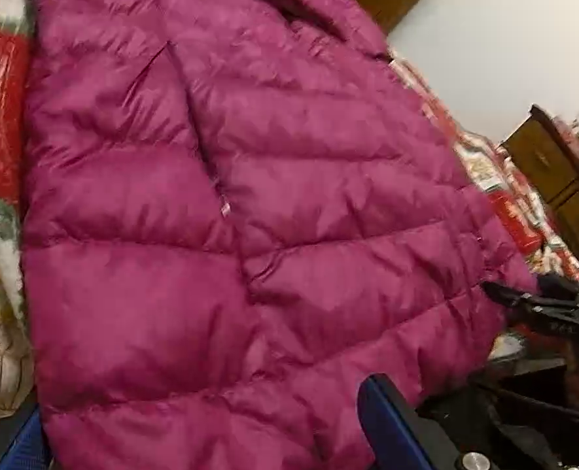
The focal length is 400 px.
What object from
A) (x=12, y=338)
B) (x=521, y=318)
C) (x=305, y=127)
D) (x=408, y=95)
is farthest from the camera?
(x=408, y=95)

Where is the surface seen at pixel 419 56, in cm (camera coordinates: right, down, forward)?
(82.1, -107.2, 219.0)

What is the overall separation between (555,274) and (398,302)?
10.77 inches

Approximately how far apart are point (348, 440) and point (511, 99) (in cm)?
214.5

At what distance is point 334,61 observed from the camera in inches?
12.10

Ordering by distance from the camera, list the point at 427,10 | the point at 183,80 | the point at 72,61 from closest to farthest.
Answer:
the point at 72,61
the point at 183,80
the point at 427,10

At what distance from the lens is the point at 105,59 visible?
139mm

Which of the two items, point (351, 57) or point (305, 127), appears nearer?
point (305, 127)

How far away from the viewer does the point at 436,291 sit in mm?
215

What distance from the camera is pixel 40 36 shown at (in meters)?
0.128

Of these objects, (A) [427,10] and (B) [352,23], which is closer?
(B) [352,23]

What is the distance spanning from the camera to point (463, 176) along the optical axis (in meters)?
0.380

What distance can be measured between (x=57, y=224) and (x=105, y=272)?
0.020m

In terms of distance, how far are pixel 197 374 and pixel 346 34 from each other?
0.380 metres

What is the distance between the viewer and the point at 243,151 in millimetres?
163

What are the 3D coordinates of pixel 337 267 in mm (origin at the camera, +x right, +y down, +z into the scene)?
(20, 13, 167)

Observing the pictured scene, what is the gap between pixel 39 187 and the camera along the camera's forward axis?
0.101 metres

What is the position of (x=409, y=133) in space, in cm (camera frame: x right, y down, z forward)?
(10.0, -8.3, 31.6)

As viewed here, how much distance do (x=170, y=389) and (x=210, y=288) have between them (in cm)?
3.4

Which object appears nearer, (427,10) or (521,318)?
(521,318)

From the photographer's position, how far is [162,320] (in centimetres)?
10.3

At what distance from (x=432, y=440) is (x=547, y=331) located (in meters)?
0.255

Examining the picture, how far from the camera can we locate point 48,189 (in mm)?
102
